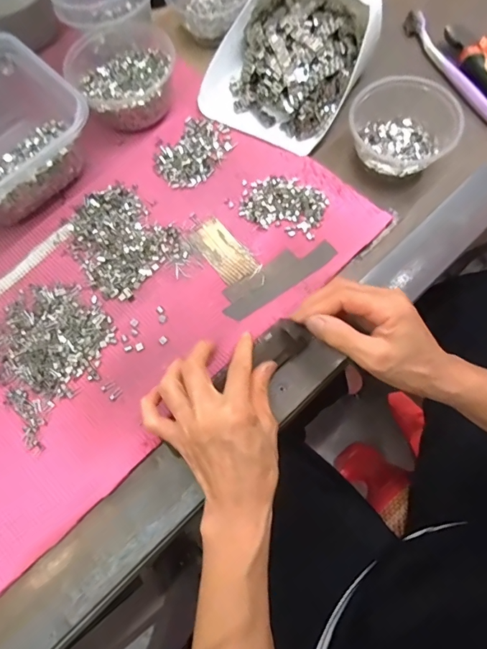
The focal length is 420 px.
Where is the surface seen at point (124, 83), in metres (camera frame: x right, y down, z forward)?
(-0.134, -0.272, 0.473)

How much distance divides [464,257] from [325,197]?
0.761 m

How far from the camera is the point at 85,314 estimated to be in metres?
0.403

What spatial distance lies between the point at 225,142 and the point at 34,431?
1.148 ft

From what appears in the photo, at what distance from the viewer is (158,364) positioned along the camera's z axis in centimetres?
38.5

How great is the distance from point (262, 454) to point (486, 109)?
43.9 cm

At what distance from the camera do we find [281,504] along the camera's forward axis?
0.526 meters

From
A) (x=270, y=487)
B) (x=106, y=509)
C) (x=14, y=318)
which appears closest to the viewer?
(x=270, y=487)

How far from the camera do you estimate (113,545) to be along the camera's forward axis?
1.151ft

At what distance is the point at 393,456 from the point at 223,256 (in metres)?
0.794

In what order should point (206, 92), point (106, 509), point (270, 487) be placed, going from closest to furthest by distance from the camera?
point (270, 487)
point (106, 509)
point (206, 92)

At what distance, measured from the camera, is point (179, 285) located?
41.0cm

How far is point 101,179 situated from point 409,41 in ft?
1.339

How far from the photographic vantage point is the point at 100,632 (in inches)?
33.05

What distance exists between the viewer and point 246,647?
293mm

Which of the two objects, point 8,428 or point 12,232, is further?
point 12,232

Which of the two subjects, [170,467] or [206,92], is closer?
[170,467]

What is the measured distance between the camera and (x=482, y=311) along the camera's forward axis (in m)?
0.504

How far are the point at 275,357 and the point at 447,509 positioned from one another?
1.033ft

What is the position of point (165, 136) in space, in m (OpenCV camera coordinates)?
(-0.087, -0.211, 0.468)

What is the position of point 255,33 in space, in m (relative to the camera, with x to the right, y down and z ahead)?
(0.013, -0.323, 0.465)

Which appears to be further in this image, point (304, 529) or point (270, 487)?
point (304, 529)

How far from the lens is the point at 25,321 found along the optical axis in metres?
0.403
